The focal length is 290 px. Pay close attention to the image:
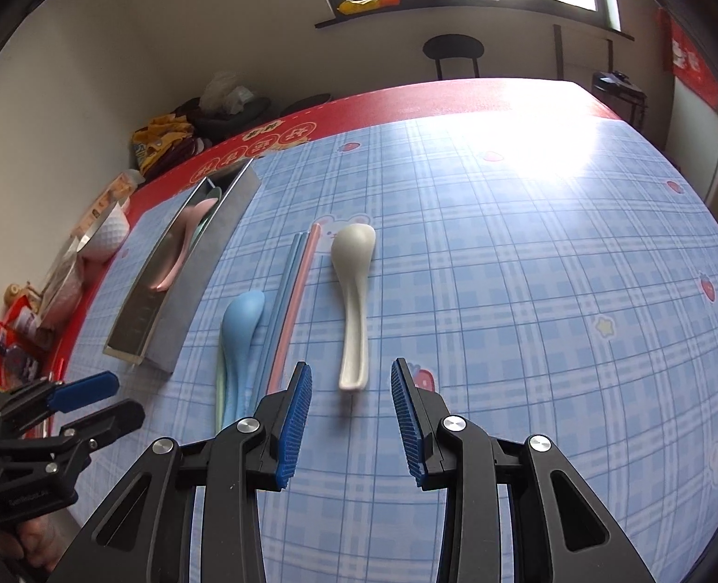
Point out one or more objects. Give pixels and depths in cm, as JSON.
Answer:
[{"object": "beige spoon", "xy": [353, 291], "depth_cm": 19.8}]

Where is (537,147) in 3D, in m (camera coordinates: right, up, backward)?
(0.206, 0.167, -0.255)

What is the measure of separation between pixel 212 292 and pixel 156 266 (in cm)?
10.4

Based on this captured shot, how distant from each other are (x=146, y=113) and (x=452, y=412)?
4.794 feet

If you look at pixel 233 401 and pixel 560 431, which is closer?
pixel 560 431

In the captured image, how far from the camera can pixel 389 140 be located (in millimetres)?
333

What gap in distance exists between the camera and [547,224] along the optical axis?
0.194 meters

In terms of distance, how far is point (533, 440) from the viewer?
6.6 centimetres

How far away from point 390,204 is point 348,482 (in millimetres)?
225

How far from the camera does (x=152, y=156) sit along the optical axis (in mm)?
713

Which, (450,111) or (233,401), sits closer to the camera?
(233,401)

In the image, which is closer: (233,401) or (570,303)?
(570,303)

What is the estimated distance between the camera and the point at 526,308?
0.163 m

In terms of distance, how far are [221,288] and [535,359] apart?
0.265 meters

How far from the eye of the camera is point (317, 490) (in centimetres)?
13.5

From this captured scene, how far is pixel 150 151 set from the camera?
73.7 cm

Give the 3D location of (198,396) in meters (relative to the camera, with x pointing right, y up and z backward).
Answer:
(-0.128, -0.083, -0.193)

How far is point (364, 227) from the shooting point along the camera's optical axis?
22.3 cm
